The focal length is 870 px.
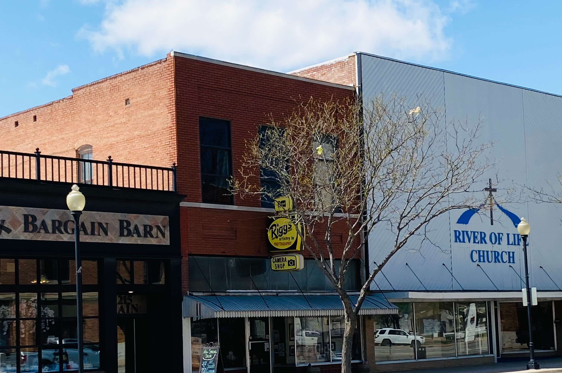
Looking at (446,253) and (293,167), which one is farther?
(446,253)

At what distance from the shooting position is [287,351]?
1069 inches

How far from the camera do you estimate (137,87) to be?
26.6m

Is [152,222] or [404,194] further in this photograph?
[404,194]

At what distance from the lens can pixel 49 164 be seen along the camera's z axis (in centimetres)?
2966

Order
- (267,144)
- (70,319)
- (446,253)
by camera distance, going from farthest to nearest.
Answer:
(446,253)
(267,144)
(70,319)

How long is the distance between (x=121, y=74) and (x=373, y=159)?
8.32 m

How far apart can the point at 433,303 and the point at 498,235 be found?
184 inches

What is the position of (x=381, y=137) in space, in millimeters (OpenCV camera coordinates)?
(3038, -1474, 26416)

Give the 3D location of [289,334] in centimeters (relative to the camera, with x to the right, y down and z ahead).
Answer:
(28, 463, 2726)

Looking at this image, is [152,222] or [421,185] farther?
[421,185]

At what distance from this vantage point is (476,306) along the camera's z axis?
33.6 m

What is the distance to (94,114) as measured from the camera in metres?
28.5

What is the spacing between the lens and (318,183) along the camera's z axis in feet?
81.4

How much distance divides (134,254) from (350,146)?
7.59 m

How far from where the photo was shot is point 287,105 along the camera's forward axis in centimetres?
2803

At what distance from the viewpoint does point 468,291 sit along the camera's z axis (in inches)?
1235

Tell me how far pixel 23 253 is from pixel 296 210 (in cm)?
782

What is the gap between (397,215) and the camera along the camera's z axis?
30.3 meters

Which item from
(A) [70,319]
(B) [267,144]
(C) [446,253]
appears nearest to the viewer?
(A) [70,319]

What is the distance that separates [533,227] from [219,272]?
15.8 meters

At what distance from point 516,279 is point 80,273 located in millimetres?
20658

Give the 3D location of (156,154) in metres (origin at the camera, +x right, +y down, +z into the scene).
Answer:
(-3.67, -0.95, 25.69)
